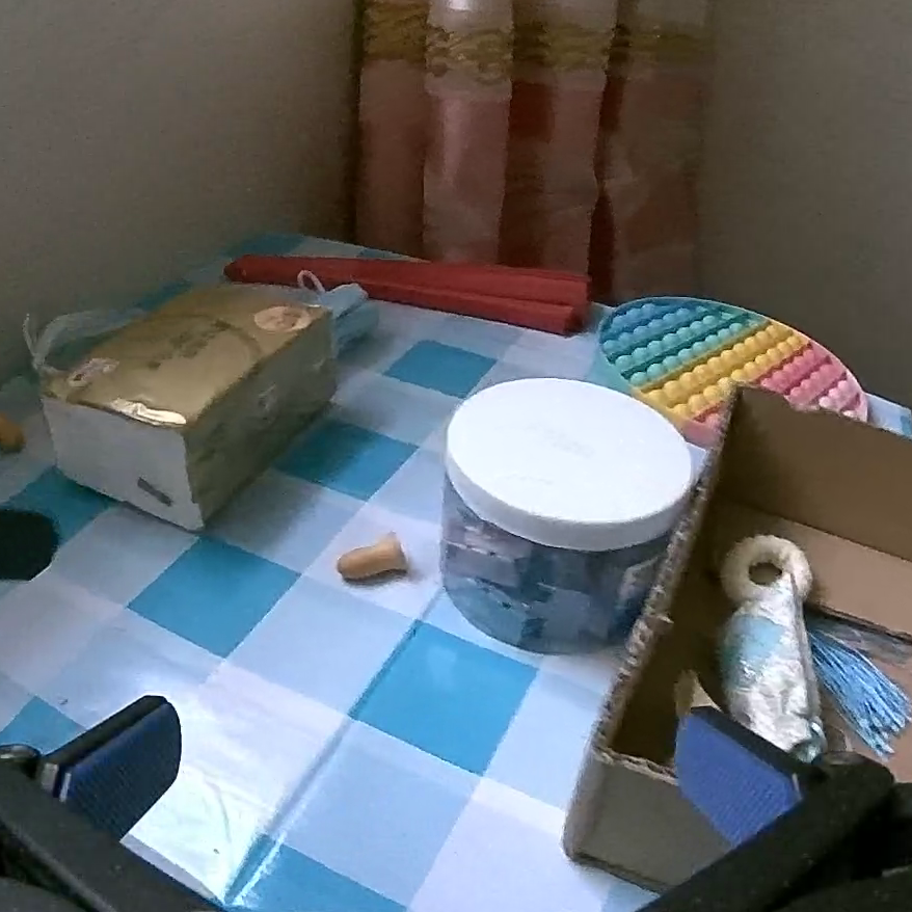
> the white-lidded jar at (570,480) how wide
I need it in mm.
Approximately 87 mm.
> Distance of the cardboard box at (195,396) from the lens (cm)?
Maybe 31.9 cm.
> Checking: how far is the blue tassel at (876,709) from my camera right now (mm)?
I'd estimate 270 mm.
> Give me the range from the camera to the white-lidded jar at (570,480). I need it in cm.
27.4 cm.
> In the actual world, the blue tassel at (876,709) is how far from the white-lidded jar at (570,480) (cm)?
They're about 15.7 cm apart.
